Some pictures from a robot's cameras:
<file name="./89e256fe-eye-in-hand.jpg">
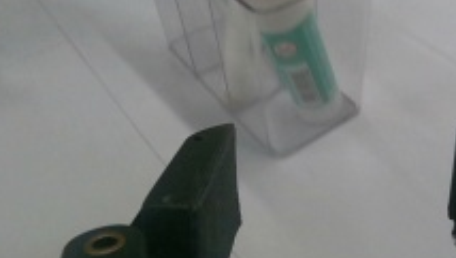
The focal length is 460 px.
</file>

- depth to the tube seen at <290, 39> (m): 0.186
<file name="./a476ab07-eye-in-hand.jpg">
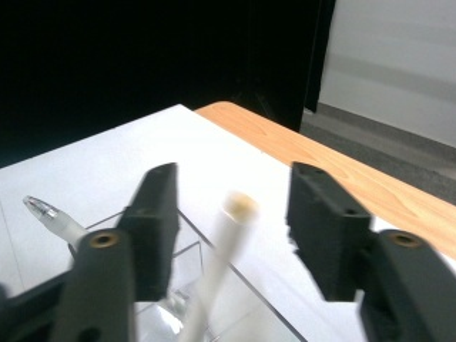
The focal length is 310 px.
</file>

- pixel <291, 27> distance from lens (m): 1.138
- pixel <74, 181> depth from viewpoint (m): 0.364
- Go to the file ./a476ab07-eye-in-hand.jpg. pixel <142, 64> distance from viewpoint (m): 0.859
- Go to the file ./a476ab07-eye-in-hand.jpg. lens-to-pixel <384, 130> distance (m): 1.585
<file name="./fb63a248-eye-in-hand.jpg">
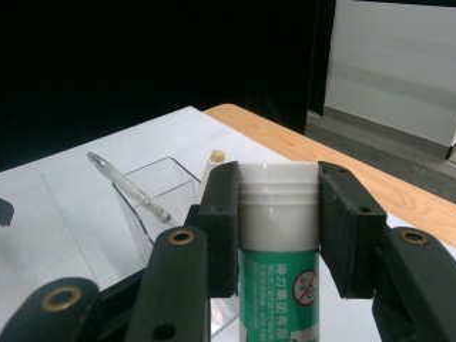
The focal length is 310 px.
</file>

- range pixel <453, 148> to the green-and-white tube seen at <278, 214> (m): 1.767
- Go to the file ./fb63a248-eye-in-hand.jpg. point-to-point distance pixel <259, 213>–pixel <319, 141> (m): 1.735
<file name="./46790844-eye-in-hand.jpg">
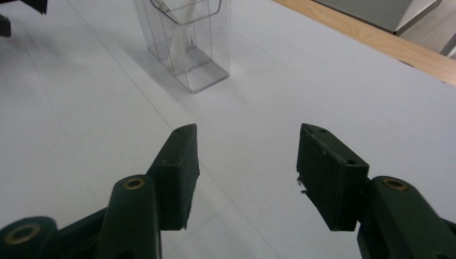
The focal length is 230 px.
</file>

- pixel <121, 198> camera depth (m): 0.062
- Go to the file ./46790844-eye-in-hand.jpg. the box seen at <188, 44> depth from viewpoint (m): 0.230
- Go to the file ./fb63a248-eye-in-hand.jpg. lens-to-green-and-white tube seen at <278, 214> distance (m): 0.088
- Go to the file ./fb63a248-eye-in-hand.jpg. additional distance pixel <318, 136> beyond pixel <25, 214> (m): 1.366
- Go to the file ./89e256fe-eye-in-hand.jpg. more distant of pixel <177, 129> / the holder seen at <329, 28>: pixel <177, 129>
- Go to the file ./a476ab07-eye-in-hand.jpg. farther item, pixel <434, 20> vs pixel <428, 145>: pixel <428, 145>
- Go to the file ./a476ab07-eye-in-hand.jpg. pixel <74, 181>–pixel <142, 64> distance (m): 0.589
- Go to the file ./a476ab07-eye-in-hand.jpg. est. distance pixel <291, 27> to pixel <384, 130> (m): 0.771
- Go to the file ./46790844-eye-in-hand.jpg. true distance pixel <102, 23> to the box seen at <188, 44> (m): 0.248
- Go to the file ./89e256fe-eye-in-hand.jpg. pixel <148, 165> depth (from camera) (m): 0.245
